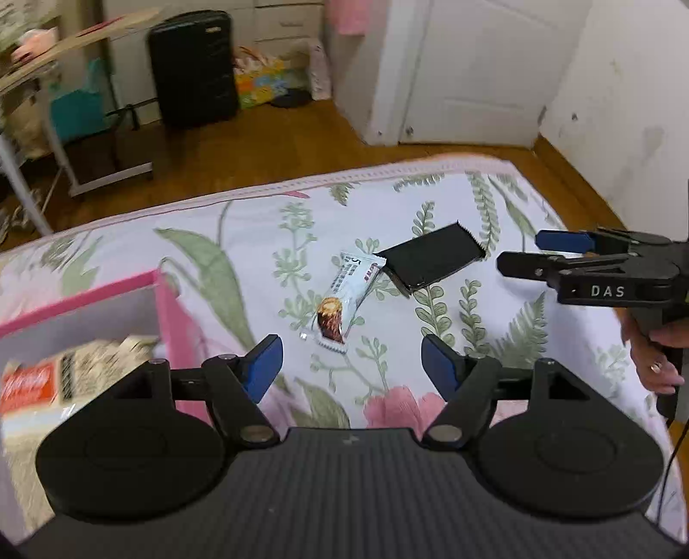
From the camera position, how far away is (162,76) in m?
1.001

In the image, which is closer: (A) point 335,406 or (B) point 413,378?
(A) point 335,406

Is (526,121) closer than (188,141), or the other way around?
(188,141)

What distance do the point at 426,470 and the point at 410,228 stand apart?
35.4 cm

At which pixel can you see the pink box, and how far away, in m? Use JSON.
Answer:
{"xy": [166, 301], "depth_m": 0.196}

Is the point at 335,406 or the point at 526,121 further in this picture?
the point at 526,121

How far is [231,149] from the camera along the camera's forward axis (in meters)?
1.200

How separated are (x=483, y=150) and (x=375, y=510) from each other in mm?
1671

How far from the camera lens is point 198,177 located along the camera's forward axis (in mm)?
1083

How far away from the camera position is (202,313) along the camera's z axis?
11.68 inches

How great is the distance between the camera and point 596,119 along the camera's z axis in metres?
1.088

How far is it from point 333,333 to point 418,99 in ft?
3.885

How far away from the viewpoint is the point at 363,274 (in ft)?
1.040

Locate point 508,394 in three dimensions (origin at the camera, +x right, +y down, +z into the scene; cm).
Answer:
(4.6, 3.6, 7.9)

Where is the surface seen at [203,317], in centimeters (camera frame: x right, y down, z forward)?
(-14.3, 5.0, 29.5)

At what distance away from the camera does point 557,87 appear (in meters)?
1.214

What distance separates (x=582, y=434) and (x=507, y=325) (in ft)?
0.979

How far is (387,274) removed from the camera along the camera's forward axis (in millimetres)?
347

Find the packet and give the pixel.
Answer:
(65, 379)
